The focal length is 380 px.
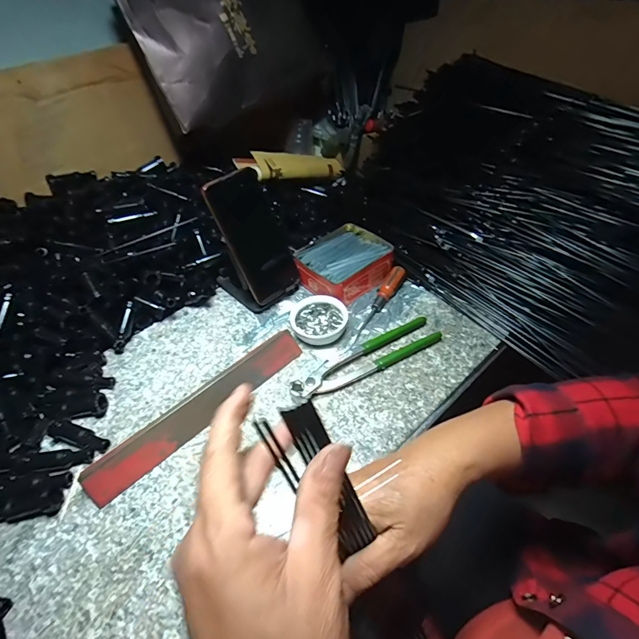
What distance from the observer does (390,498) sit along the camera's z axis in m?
0.247

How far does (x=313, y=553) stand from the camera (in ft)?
0.498

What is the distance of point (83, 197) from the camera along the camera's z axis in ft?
1.832

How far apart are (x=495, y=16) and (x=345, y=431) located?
2.392 ft

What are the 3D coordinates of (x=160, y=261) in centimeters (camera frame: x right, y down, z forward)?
(-23.1, -8.4, 54.6)

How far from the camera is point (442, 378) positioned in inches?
17.19

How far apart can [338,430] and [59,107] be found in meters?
0.601

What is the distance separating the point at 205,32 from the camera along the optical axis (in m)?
0.535

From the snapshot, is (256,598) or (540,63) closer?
(256,598)

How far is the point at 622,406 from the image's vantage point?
29.5cm

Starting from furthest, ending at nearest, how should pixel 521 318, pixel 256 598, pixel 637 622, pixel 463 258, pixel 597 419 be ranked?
pixel 463 258
pixel 521 318
pixel 597 419
pixel 637 622
pixel 256 598

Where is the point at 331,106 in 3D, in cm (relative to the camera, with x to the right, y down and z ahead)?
(2.4, -41.8, 73.7)

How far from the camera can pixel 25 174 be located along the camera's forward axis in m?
0.547

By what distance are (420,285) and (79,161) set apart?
56.0 centimetres

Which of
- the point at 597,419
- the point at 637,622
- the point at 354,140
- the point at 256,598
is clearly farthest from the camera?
the point at 354,140

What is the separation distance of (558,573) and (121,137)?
82.0 centimetres

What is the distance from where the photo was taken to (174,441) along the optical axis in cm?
39.6

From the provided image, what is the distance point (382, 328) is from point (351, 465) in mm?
190

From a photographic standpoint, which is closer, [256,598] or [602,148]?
[256,598]

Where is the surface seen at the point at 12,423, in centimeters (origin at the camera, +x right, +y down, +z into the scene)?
(-33.3, 11.3, 40.8)

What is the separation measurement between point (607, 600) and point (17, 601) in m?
0.436

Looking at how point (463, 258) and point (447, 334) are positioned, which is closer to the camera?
point (447, 334)

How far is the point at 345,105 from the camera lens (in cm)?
73.7
